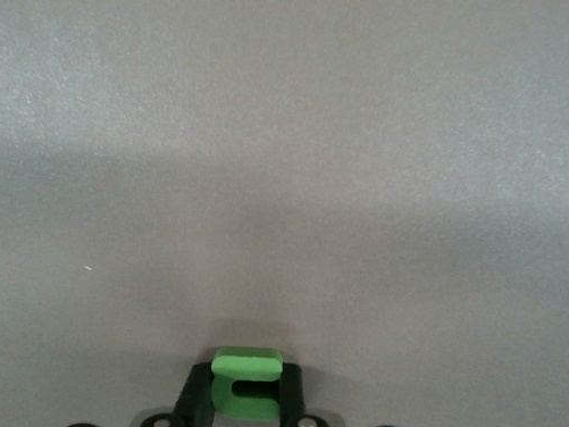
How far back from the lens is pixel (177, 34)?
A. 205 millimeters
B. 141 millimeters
B. 141 millimeters
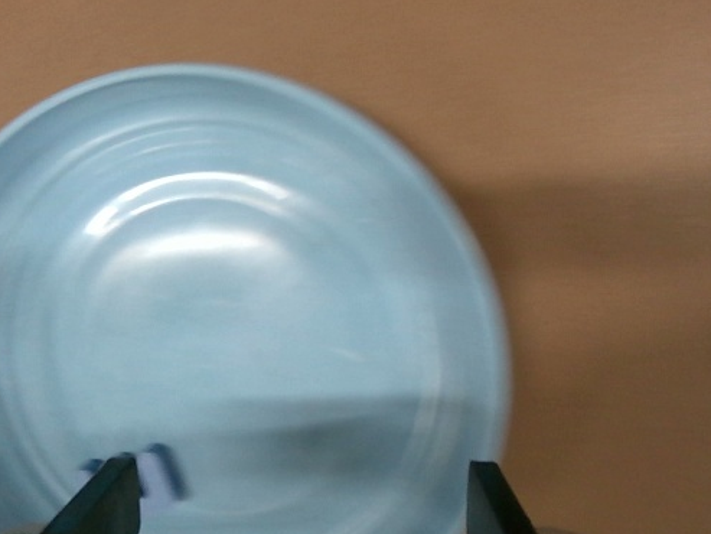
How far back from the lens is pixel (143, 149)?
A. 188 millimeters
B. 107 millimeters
A. 188 millimeters
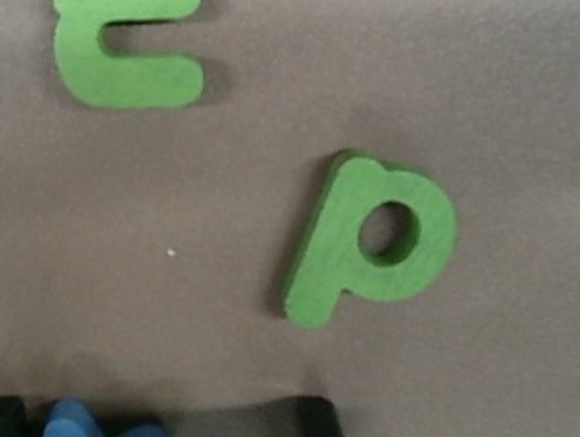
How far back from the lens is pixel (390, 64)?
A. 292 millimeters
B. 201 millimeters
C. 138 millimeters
C. 138 millimeters
